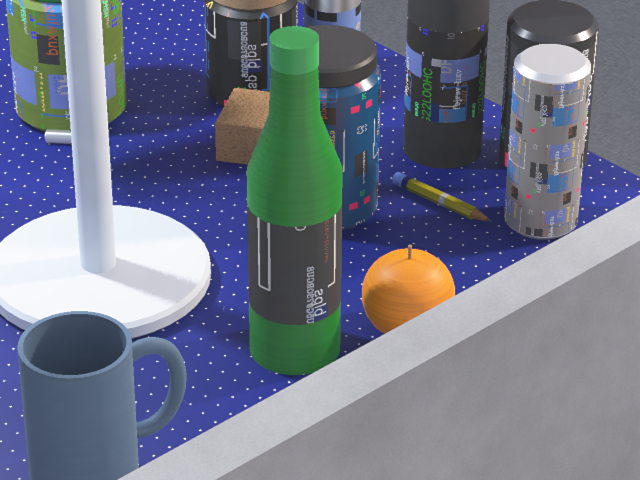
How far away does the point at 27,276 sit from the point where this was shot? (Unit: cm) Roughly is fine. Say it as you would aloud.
One hundred forty-two centimetres
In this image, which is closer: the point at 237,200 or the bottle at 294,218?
The bottle at 294,218
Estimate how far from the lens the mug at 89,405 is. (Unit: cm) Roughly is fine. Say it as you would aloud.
One hundred nineteen centimetres
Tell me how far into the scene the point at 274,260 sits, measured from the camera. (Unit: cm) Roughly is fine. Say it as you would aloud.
One hundred thirty centimetres
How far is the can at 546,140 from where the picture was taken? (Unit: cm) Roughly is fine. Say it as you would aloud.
One hundred forty-three centimetres
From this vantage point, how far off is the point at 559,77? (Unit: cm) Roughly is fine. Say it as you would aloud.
One hundred forty-one centimetres
